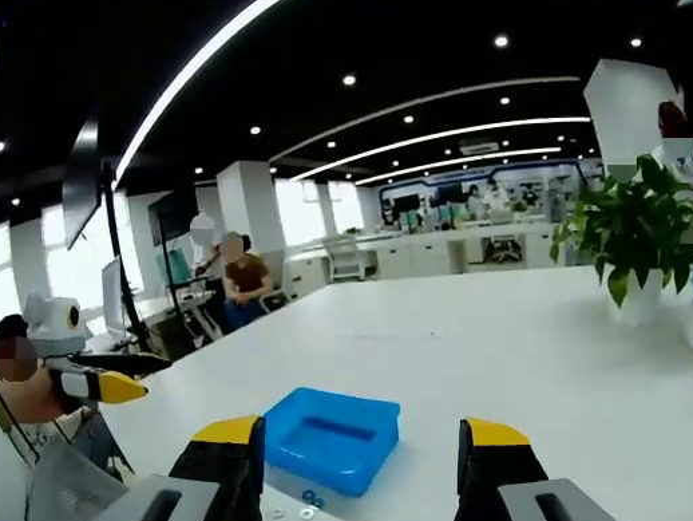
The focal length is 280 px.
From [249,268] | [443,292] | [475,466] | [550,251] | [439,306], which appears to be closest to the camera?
[475,466]

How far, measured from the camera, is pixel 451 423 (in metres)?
0.304

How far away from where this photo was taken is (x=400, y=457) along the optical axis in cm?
26.8

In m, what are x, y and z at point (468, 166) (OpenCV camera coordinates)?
(2.385, -1.897, 5.012)

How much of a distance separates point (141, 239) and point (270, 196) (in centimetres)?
228.6

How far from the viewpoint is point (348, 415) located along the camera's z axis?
0.334 m

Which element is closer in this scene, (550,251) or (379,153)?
(550,251)

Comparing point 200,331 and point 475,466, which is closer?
point 475,466

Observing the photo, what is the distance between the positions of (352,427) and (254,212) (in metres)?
4.247

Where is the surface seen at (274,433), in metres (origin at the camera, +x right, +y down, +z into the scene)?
(-0.101, 0.234, 0.326)

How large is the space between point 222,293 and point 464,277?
2.229 metres

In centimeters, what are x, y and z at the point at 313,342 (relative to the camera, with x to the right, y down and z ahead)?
(-8.5, 20.7, 69.8)

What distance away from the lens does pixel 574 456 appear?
0.560 feet

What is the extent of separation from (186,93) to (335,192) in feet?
11.581

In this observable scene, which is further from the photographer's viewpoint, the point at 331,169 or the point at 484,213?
the point at 331,169

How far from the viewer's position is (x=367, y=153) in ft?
16.830

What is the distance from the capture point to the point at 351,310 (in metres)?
0.918

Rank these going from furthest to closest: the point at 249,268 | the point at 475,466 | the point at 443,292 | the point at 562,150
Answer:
the point at 562,150 → the point at 249,268 → the point at 443,292 → the point at 475,466

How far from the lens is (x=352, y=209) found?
17.920 ft

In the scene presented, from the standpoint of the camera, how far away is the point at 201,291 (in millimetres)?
2359

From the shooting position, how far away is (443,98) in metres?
3.396

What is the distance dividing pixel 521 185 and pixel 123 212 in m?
7.093

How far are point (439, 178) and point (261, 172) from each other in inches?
128.96
